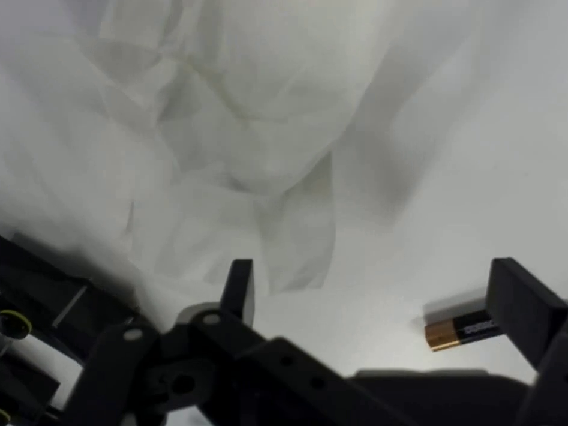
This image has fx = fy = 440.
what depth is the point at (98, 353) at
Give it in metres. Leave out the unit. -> 0.101
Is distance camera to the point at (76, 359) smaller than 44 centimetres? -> Yep.
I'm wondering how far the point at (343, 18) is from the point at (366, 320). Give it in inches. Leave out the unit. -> 6.4
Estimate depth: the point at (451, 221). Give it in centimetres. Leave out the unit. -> 21.1
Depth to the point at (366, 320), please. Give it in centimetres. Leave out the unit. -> 25.6
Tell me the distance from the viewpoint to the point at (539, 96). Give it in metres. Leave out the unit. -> 0.173
